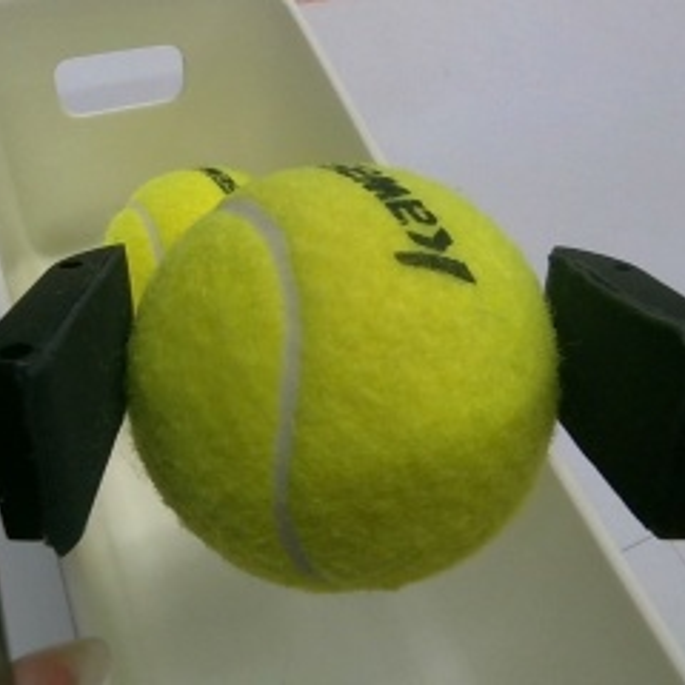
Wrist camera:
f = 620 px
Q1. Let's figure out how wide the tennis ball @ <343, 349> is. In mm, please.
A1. 56mm

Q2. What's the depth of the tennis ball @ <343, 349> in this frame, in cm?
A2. 6.6cm

